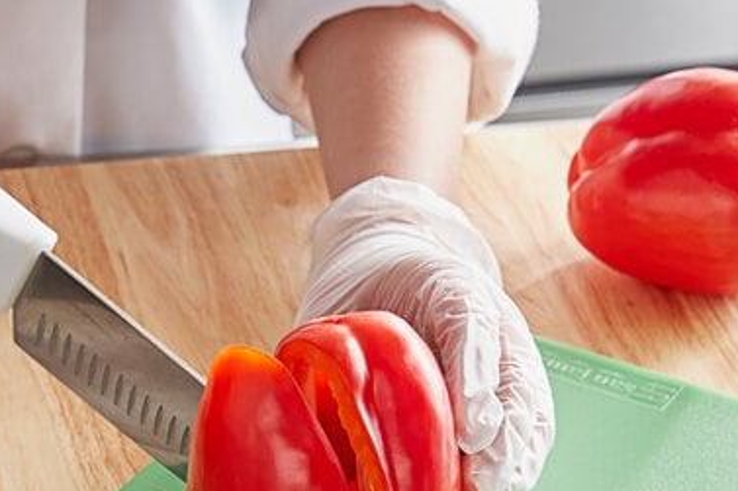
Estimate the true distance between the white latex glove located at <451, 315> and the knife located at <83, 331>. Measure in millimeters. Answer in JSON.
Answer: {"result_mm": 127}
How far from the camera would you say the surface at <737, 386> is in millimeters? Answer in JSON.
Answer: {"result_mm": 1106}
The surface at <91, 120> is how far from the camera in millimeters? Answer in JSON.
Answer: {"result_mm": 1299}
Please tell me the depth of the knife located at <83, 331> as seen from the camera. Measure in millimeters. Answer in JSON.
Answer: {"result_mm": 1000}
How far into the scene is the white latex glove located at <451, 315>, counting from the camera in millimeters? Answer in JSON.
Answer: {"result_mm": 1013}
distance the surface at <114, 265> and the surface at <433, 47>
Measure in millimeters. Answer in JSON.
Answer: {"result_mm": 155}
If I drew a straight line from the surface at <91, 120> to the surface at <737, 386>, how long would it be in millimeters? Answer in JSON.
Answer: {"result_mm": 352}
the depth at the surface at <114, 265> in millimeters? Answer in JSON.
Answer: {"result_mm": 1173}
